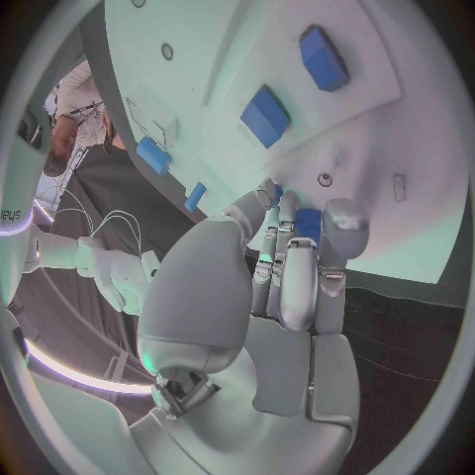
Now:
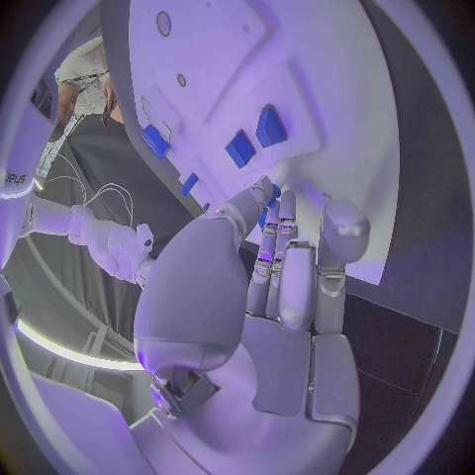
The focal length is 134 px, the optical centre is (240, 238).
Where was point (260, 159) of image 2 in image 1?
[298, 131]
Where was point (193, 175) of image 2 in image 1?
[199, 185]
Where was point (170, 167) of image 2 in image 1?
[174, 183]
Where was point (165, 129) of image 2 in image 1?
[158, 130]
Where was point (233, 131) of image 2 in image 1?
[248, 94]
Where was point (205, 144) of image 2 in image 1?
[209, 138]
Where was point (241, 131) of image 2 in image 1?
[265, 87]
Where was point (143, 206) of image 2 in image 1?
[155, 229]
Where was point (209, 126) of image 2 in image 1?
[211, 105]
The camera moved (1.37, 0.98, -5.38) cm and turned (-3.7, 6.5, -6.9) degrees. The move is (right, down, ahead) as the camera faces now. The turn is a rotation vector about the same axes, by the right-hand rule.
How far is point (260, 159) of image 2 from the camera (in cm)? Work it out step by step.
Same point in image 1: (298, 131)
Lens distortion: too large to triangulate
Estimated depth ~ 11.9 cm
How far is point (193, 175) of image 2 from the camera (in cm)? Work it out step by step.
Same point in image 1: (199, 185)
Lens distortion: too large to triangulate
Estimated depth ~ 23.8 cm
